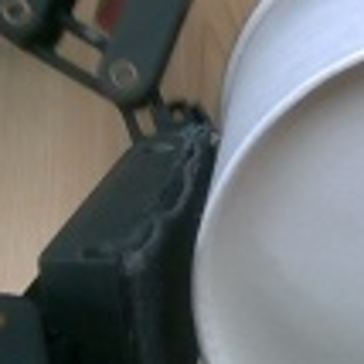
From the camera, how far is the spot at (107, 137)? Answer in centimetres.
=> 33.0 cm
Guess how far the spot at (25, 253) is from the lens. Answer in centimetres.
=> 30.8 cm
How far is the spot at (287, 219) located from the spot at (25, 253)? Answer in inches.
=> 9.6 in
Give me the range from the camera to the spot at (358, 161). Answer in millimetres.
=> 72 mm
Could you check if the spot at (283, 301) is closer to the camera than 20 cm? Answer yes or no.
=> yes
